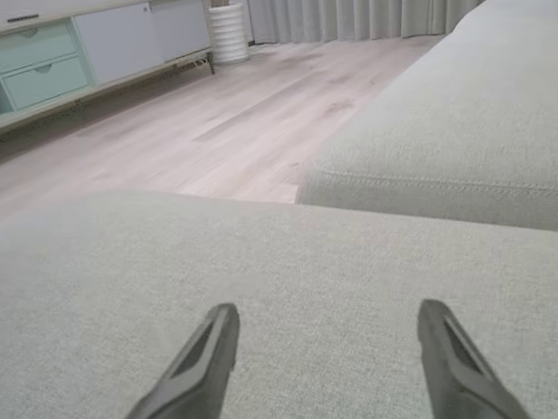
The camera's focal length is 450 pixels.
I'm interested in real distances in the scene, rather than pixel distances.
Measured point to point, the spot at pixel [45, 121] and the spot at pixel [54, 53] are 55 cm apart.
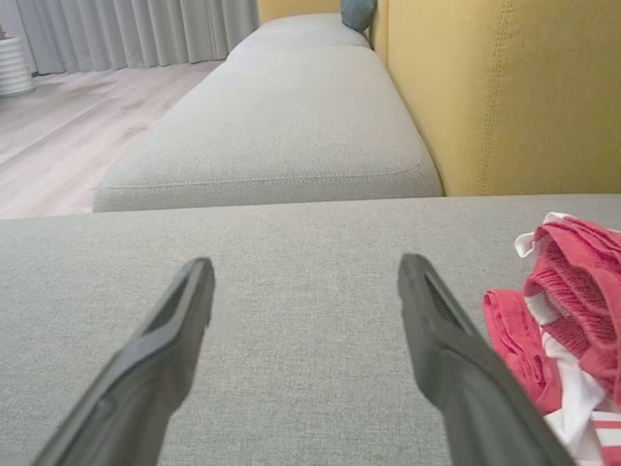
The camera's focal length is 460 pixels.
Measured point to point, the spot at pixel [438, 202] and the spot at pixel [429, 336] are 44 cm apart.
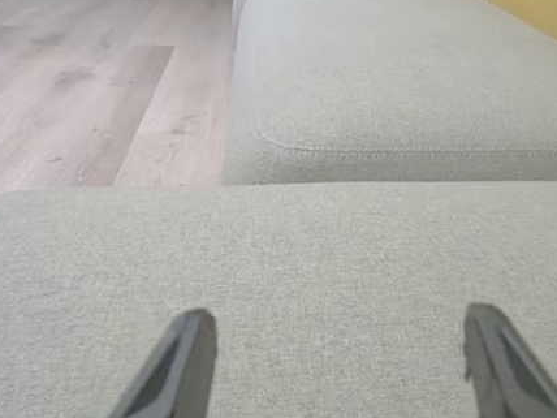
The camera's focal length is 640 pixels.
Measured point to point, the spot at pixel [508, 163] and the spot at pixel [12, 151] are 121 cm apart.
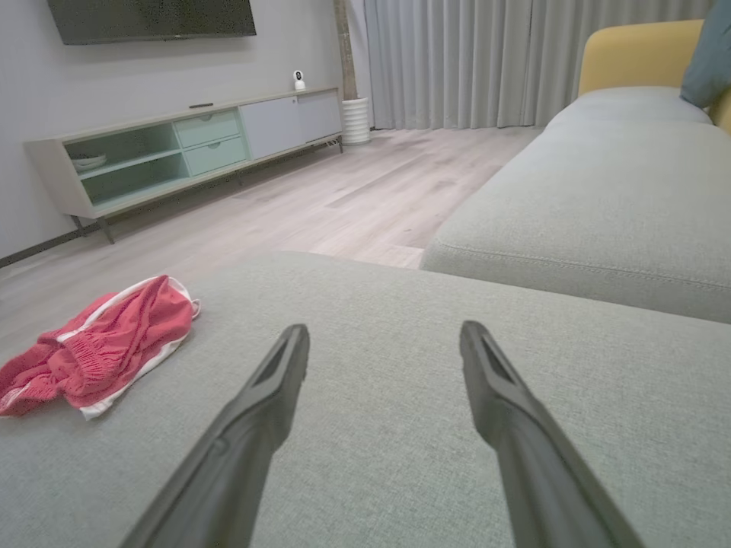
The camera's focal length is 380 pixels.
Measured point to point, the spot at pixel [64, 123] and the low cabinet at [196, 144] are 61 cm apart.
